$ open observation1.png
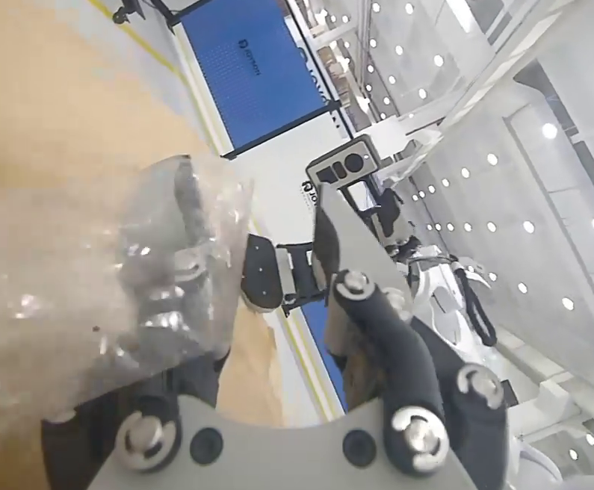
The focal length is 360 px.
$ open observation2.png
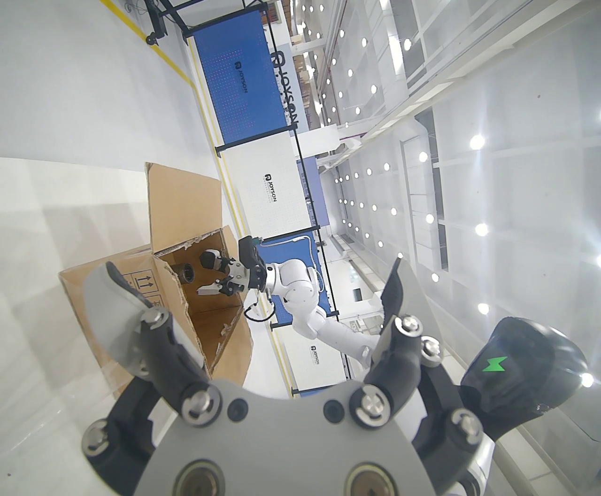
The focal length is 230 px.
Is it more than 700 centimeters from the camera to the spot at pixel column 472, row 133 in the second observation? no
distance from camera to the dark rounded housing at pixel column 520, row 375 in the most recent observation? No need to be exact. I'd say 41 centimeters.
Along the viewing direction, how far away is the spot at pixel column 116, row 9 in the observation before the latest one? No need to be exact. Close to 212 centimeters.
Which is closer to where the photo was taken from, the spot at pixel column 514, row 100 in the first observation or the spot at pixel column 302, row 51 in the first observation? It looks like the spot at pixel column 302, row 51 in the first observation is nearer.
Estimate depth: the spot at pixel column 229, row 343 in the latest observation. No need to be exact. Its depth is about 49 centimeters.
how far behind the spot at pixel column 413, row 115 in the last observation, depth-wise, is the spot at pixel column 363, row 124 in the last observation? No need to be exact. Looks like 106 centimeters.
